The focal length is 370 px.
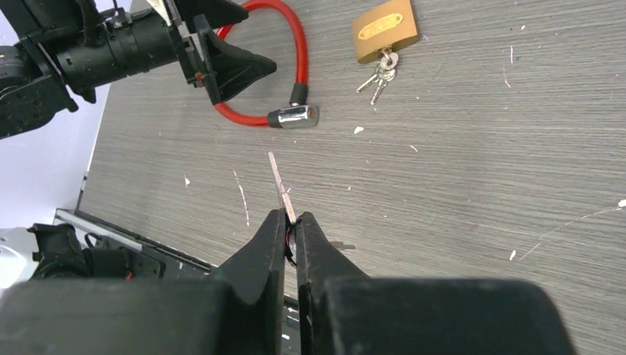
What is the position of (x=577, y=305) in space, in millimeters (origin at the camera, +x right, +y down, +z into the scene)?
(189, 91, 270)

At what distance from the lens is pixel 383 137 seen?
0.376m

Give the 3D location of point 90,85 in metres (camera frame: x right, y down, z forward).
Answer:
(-0.222, -0.091, 0.355)

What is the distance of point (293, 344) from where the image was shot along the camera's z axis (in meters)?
0.388

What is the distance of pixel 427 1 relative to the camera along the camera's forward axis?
375 millimetres

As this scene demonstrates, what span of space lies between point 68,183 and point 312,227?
33.29 inches

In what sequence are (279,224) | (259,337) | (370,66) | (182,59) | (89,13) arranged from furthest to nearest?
(370,66)
(182,59)
(89,13)
(279,224)
(259,337)

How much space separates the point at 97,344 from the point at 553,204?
328mm

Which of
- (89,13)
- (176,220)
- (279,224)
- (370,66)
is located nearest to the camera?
(279,224)

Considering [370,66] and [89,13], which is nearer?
[89,13]

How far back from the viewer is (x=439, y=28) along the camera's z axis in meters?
0.363

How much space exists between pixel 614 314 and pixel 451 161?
155 mm

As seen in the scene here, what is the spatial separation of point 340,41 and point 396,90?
10.1 centimetres

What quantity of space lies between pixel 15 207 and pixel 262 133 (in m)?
0.587

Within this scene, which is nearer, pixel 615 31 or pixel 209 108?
pixel 615 31

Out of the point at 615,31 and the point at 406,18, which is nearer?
the point at 615,31

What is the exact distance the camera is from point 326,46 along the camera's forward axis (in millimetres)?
437

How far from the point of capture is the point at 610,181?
0.893 ft

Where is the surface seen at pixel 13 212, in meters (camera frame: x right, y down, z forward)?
(-0.594, 0.068, 0.697)

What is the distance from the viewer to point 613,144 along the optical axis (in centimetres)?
27.5

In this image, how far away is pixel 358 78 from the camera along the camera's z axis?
40.4cm

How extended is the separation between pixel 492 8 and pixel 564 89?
0.100 m

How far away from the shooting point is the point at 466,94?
0.338 metres
